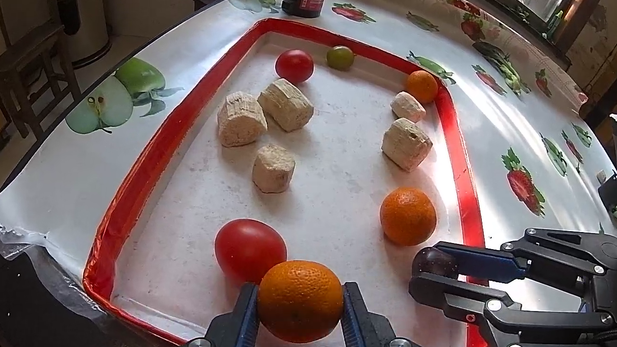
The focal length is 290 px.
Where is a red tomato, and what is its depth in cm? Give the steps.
Location: (246, 247)
Edges: (222, 270), (272, 228)
Size in pixels = √((272 − 222)² + (270 − 228)²) = 65 px
True size ≈ 3.0 cm
Depth = focal length × true size / size in pixels = 290 × 3.0 / 65 = 13.4 cm
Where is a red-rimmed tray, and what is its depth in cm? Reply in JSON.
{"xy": [130, 198], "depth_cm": 12.7}
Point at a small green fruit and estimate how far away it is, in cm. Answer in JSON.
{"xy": [341, 57], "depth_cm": 26.0}
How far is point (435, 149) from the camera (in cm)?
24.2
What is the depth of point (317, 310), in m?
0.10
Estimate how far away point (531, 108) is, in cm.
40.9
